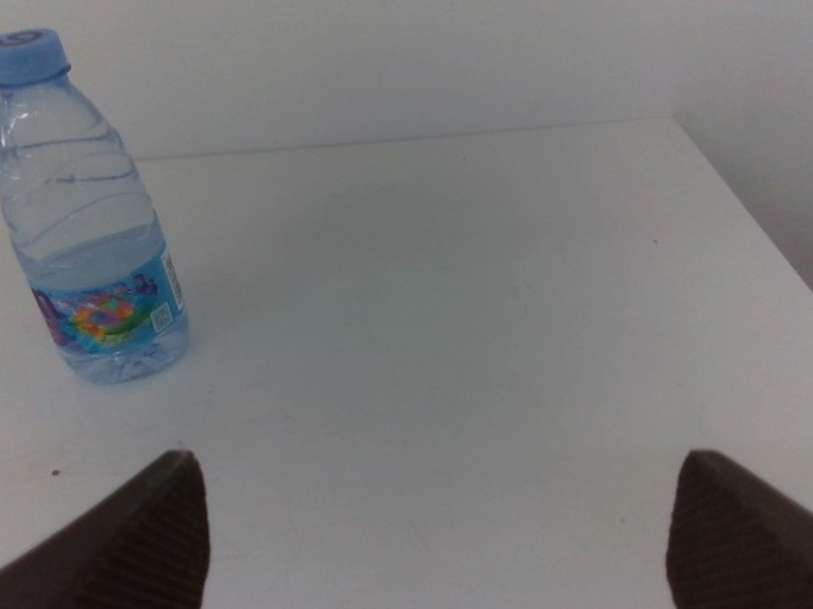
- depth at the blue label near x=105, y=318: 356 millimeters
- jaw tip to the bottle near x=87, y=237 distance: 267 millimeters
- the blue label near x=105, y=318 horizontal offset from tool tip: 142 millimeters left
